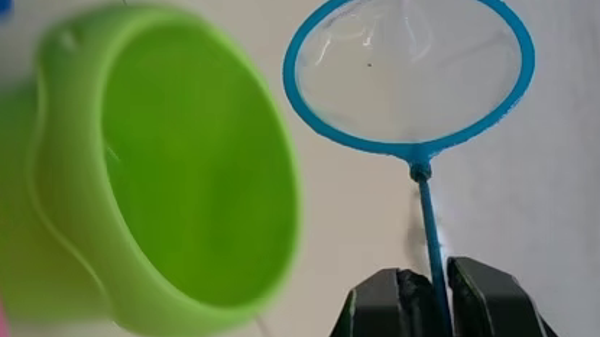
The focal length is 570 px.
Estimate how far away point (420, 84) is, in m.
0.165
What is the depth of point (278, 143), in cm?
23.7
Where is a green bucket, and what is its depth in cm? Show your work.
Position in the image: (116, 206)
Edges: (46, 35), (210, 333)
Size in pixels = sqrt((210 - 46)^2 + (333 - 35)^2) = 340 px
True size: about 10.6 cm
Depth = focal length * true size / size in pixels = 570 * 10.6 / 340 = 17.8 cm
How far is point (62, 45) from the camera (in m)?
0.166
